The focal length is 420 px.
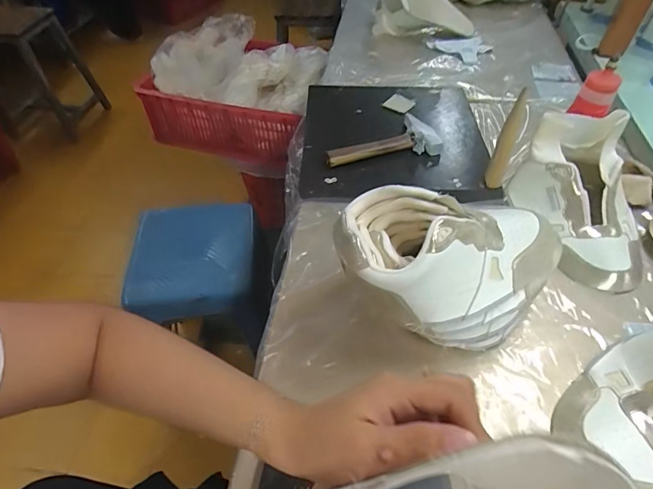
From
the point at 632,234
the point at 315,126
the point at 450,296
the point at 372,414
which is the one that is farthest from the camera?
the point at 315,126

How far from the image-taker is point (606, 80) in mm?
608

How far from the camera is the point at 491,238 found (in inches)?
15.72

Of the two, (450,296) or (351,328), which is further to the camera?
(351,328)

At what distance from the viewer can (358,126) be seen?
2.463 feet

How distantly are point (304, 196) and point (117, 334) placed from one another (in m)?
0.355

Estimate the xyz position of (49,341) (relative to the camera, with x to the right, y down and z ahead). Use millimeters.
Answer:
(-205, 72, 307)

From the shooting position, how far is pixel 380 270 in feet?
1.175

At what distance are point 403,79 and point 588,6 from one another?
57.2cm

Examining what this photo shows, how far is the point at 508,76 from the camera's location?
84.4cm

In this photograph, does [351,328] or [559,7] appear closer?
[351,328]

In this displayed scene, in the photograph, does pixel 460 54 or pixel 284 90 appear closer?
pixel 460 54

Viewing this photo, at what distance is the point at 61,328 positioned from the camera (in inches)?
12.26

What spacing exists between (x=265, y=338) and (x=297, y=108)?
33.47 inches

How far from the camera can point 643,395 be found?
15.53 inches

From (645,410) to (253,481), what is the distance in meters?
0.365

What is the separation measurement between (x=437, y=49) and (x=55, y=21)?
1695mm

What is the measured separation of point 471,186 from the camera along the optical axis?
1.992ft

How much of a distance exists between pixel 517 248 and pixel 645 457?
0.213 m

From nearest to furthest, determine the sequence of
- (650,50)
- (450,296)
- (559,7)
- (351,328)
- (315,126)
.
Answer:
1. (450,296)
2. (351,328)
3. (315,126)
4. (650,50)
5. (559,7)

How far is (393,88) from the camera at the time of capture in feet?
2.620

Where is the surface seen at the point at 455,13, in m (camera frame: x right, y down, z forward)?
(0.334, -0.597, 1.073)

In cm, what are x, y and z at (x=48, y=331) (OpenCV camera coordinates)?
(-20.5, 6.4, 30.7)
